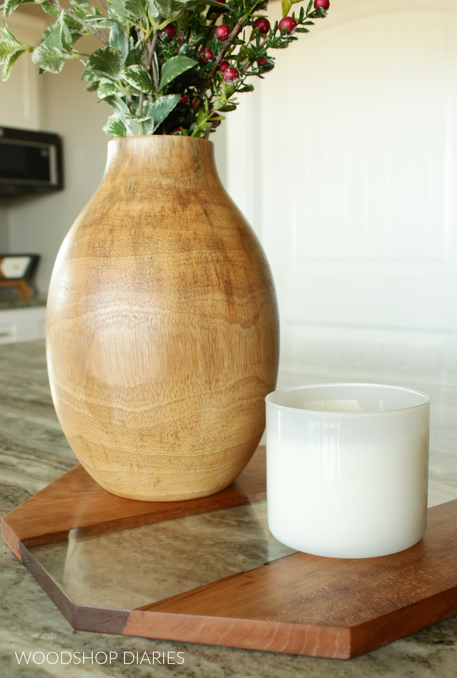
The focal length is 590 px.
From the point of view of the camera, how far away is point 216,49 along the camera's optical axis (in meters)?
0.44

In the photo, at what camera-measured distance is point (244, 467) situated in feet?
1.65

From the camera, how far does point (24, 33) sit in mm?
3244

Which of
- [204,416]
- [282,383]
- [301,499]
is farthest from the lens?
[282,383]

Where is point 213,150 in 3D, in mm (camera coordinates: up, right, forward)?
(155, -12, 489)

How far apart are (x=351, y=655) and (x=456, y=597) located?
81mm

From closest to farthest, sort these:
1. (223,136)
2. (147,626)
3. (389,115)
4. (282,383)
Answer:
(147,626) → (282,383) → (389,115) → (223,136)

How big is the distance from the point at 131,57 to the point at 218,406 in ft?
0.86

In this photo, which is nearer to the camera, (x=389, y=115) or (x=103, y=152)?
(x=389, y=115)

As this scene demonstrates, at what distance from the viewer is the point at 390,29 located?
94.0 inches

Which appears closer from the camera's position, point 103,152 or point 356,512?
point 356,512

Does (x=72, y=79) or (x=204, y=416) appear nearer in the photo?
(x=204, y=416)

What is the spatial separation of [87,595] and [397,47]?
2.54 meters

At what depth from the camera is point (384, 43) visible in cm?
241

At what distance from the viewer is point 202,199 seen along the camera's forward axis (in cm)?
45

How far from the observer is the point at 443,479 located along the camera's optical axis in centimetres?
55

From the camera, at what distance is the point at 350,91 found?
2.53 meters

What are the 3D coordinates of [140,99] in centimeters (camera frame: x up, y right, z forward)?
(18, -7, 45)

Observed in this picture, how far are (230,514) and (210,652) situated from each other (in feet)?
0.53

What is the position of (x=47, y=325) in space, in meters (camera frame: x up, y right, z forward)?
(0.01, -0.14, 0.46)

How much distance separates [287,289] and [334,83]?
3.08 ft

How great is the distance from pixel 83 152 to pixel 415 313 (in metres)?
1.99

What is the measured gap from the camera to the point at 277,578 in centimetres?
35
